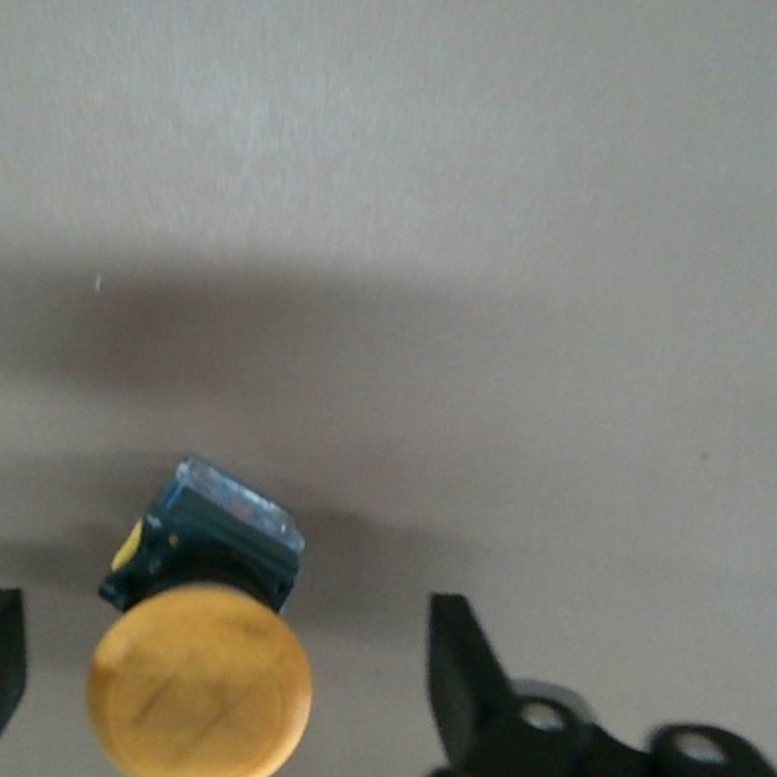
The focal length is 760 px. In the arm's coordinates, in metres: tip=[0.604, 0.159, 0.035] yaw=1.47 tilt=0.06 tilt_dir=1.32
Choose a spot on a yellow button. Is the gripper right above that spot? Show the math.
Yellow button: at (197, 687)
Going straight down, the gripper lands at: (234, 620)
Gap right in the picture: about -0.006 m
Gap up in the picture: about 0.008 m (as if seen from straight overhead; perspective puts the point's pixel below the landing spot)
Picture right, in the arm's axes = (cos(yaw), sin(yaw)) = (cos(1.47), sin(1.47)) = (0.101, 0.995)
Picture up, in the arm's axes = (-sin(yaw), cos(yaw)) = (-0.995, 0.101)
Move = gap right * picture right + gap up * picture up = -0.006 * (0.101, 0.995) + 0.008 * (-0.995, 0.101) = (-0.009, -0.005) m
Target = tip + move = (0.604, 0.159) + (-0.009, -0.005) = (0.595, 0.154) m
Length of the move = sqrt((-0.009)^2 + (-0.005)^2) = 0.010 m
Lined up (within 0.02 m)? 0.010 < 0.02, so yes
